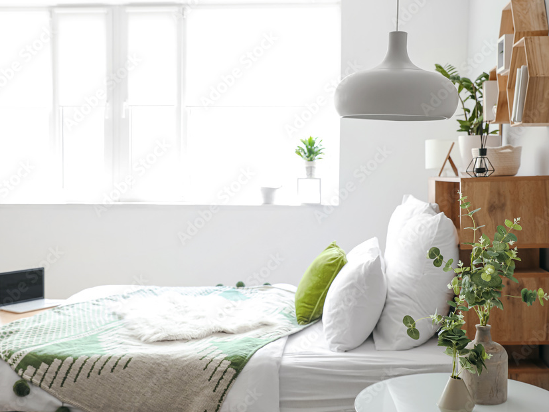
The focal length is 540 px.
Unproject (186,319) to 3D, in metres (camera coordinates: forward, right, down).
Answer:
(2.36, -0.39, 0.49)

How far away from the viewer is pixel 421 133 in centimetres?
383

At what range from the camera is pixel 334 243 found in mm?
2758

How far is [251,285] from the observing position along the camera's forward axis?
13.3 ft

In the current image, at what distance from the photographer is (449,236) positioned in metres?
2.02

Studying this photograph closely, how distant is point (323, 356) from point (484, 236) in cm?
80

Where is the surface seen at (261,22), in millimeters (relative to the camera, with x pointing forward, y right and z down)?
(4152, -97, -1415)

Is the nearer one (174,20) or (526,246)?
(526,246)

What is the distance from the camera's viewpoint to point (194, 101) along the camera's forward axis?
4.21 m

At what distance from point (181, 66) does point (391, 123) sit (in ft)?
5.42

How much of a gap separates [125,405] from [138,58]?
296 centimetres

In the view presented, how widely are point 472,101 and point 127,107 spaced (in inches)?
99.6

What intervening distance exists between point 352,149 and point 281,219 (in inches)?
28.6

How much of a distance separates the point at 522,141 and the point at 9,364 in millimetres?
2277

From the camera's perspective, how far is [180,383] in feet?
6.28

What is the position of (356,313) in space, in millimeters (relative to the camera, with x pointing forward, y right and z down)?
(2067, 316, 414)

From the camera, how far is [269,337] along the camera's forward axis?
2.15 m

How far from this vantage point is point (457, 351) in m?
1.40

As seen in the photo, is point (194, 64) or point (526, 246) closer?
point (526, 246)

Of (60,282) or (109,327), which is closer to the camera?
(109,327)

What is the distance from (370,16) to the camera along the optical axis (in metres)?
3.84

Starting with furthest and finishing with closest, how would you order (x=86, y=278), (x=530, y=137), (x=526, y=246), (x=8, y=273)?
(x=86, y=278) → (x=8, y=273) → (x=530, y=137) → (x=526, y=246)

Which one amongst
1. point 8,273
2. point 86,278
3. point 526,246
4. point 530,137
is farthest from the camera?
point 86,278
